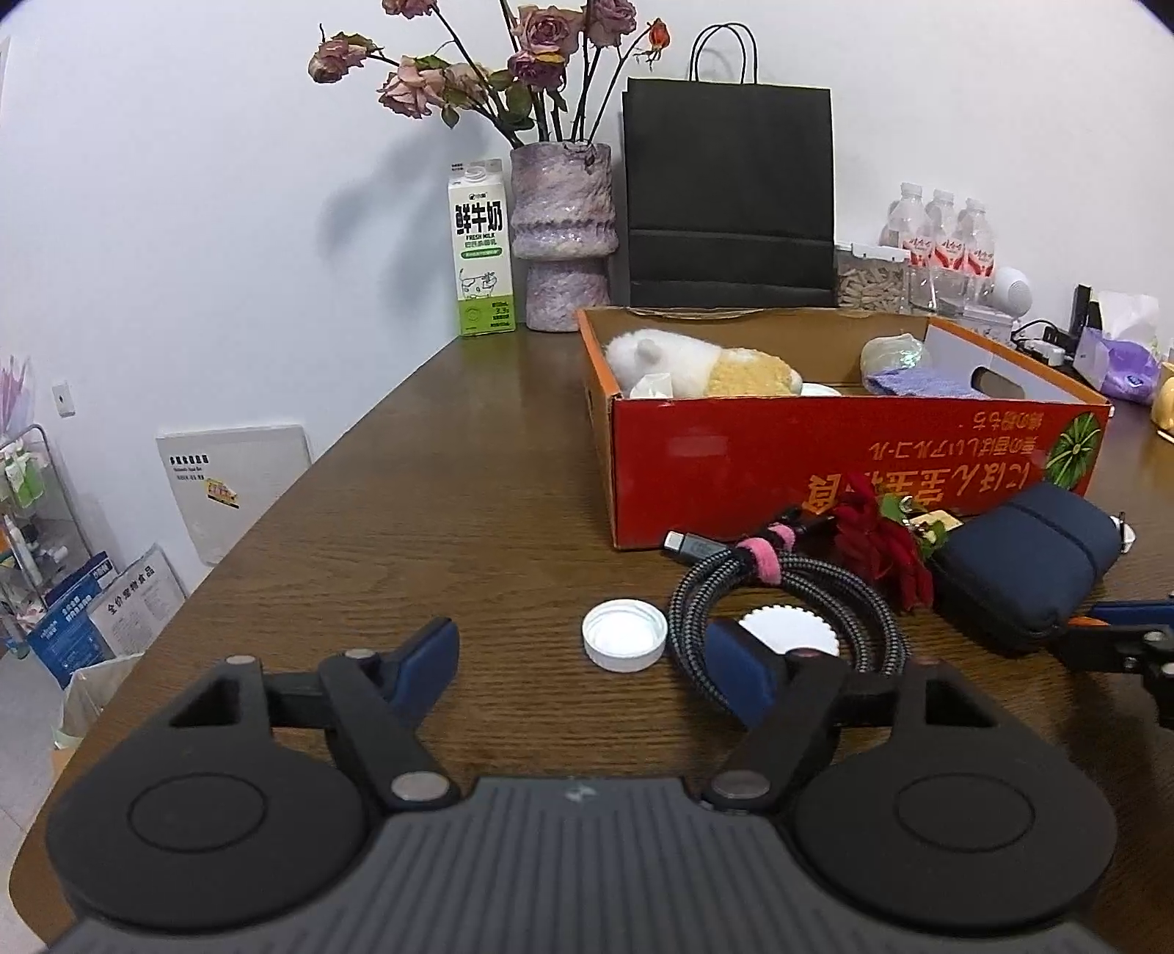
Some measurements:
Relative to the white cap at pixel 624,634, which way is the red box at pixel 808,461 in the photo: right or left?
right

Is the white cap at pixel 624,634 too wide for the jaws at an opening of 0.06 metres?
no

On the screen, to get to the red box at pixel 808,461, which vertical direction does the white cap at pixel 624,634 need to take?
up

